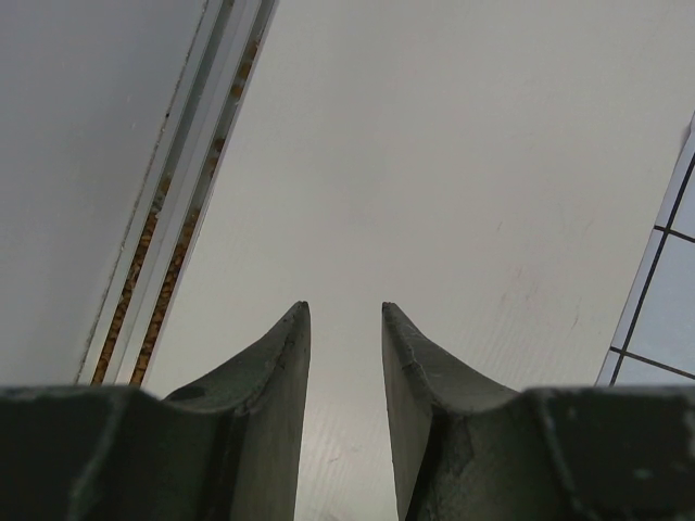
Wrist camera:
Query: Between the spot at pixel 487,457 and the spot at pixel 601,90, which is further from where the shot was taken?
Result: The spot at pixel 601,90.
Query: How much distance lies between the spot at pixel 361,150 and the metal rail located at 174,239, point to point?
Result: 0.142 m.
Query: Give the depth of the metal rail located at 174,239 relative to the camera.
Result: 0.291 m.
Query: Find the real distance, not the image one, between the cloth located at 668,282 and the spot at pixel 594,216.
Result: 0.063 m.
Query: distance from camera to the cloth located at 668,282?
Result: 0.266 m.
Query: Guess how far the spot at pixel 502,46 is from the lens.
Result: 0.266 m.
